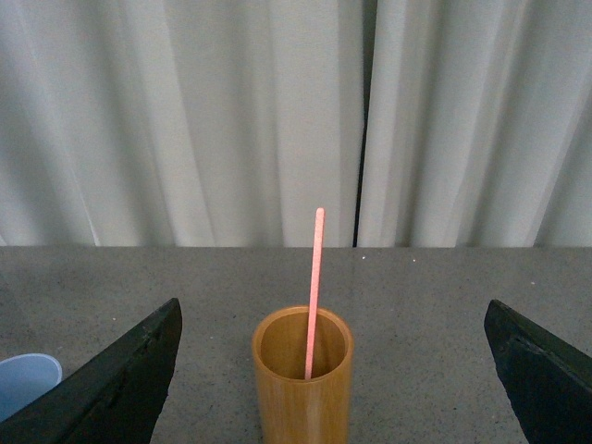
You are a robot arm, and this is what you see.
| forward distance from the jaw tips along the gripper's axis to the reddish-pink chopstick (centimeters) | 19 |
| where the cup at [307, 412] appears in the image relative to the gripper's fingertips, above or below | below |
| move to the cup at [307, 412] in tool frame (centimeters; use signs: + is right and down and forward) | (0, 18, 9) |
